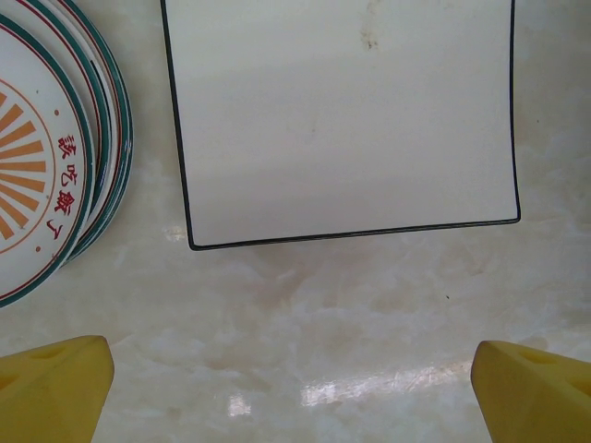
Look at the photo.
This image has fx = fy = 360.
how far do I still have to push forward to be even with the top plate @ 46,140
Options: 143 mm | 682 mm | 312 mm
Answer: 143 mm
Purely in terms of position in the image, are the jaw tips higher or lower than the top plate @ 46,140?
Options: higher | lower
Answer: lower
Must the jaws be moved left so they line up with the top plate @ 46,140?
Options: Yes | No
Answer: Yes
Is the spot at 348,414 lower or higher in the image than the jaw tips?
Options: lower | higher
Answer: lower
